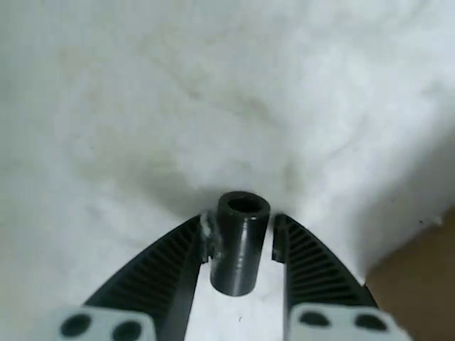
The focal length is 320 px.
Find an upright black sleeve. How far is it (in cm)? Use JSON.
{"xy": [239, 245], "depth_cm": 11.6}
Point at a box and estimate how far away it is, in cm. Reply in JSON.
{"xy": [423, 291], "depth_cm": 11.4}
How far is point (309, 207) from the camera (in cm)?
12.6
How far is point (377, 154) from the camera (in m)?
0.12
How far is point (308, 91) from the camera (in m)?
0.11
